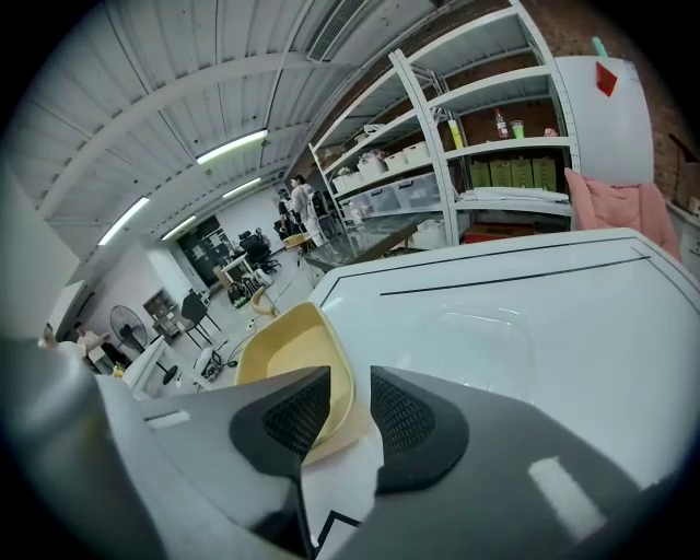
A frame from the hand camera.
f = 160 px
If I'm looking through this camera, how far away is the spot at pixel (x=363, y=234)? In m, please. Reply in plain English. The spot at pixel (x=363, y=234) sits about 1.14 m away.
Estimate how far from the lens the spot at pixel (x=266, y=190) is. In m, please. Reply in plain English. I'd say 4.93 m.
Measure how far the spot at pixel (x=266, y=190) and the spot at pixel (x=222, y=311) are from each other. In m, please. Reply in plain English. About 4.26 m.
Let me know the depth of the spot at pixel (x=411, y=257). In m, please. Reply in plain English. Close to 0.34 m.
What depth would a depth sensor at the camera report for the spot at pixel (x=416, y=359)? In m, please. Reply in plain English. 0.16 m.
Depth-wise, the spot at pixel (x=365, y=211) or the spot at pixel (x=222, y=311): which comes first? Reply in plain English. The spot at pixel (x=365, y=211) is nearer.
